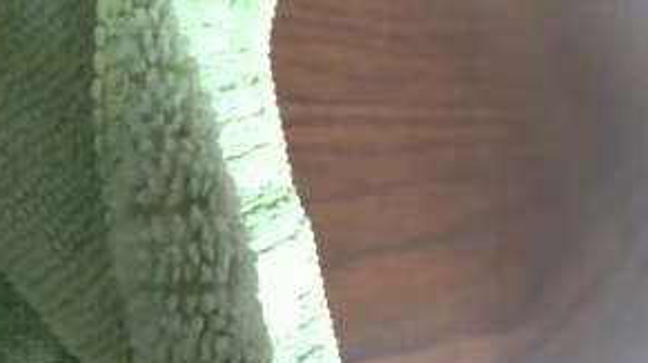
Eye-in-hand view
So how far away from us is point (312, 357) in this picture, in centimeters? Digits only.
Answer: 16.8
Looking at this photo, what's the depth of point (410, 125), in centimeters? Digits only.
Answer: 22.2
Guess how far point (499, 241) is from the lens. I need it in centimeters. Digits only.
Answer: 26.1
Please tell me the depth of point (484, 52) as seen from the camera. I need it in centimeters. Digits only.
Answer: 26.3
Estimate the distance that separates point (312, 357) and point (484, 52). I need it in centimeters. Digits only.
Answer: 14.0
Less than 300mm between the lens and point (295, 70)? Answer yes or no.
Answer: Yes
